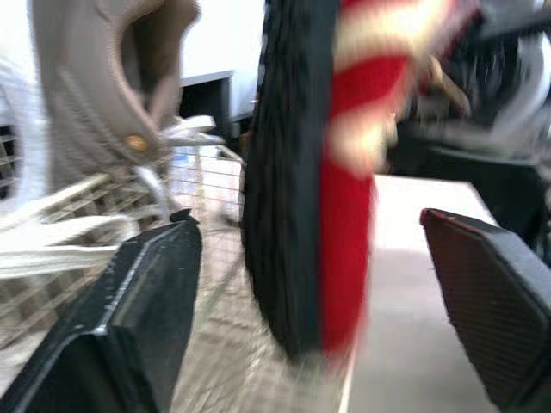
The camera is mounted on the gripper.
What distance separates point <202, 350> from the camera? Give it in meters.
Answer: Approximately 0.287 meters.
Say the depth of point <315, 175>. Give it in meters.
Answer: 0.086 meters, roughly.
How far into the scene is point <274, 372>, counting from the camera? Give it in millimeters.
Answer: Somewhere near 265 millimeters.
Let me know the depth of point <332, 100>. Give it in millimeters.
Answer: Estimated at 84 millimeters.
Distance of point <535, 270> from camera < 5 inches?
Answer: yep
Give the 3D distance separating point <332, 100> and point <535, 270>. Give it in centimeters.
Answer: They're about 5.6 centimeters apart.
